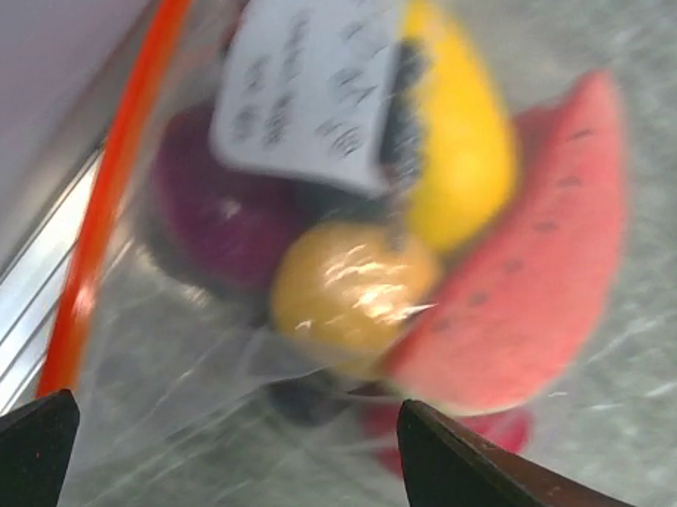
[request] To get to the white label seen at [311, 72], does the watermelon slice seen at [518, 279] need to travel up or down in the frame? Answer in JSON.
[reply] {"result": "up"}
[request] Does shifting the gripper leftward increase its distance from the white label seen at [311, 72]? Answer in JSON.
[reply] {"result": true}
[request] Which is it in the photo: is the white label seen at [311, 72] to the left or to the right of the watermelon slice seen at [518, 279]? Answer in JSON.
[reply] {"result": "left"}
